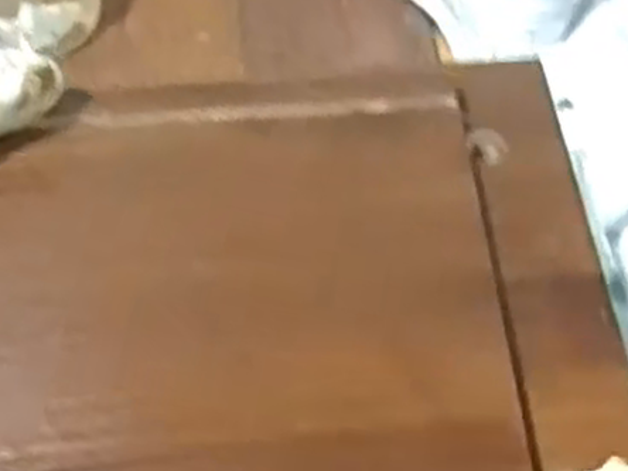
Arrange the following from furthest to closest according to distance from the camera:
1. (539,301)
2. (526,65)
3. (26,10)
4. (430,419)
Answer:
(26,10)
(526,65)
(539,301)
(430,419)

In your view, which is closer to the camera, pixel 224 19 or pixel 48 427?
pixel 48 427

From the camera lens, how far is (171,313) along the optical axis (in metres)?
0.316

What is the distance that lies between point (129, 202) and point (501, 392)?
13.0cm

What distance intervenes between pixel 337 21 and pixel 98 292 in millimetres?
268

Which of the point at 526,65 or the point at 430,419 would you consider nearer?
the point at 430,419

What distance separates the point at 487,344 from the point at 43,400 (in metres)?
0.123

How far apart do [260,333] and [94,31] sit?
0.920 feet

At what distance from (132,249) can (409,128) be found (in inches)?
3.86

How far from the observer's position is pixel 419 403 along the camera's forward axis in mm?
294

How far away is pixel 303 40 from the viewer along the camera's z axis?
21.20 inches

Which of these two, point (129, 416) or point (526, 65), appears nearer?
point (129, 416)

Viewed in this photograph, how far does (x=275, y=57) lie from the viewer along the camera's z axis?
534mm

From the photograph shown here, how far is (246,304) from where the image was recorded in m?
0.317

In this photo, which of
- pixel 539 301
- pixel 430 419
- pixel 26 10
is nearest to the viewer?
pixel 430 419

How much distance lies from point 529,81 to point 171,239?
5.71 inches

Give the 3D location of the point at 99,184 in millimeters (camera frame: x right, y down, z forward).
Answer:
(-67, -16, 344)

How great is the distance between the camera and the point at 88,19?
540 mm

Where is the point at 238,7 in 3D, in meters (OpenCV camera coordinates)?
(-0.039, -0.118, 0.552)

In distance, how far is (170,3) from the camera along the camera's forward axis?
553mm

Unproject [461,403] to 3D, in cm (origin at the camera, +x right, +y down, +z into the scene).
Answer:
(4.1, 4.7, 29.3)

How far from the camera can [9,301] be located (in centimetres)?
31.7

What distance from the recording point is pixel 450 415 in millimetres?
292
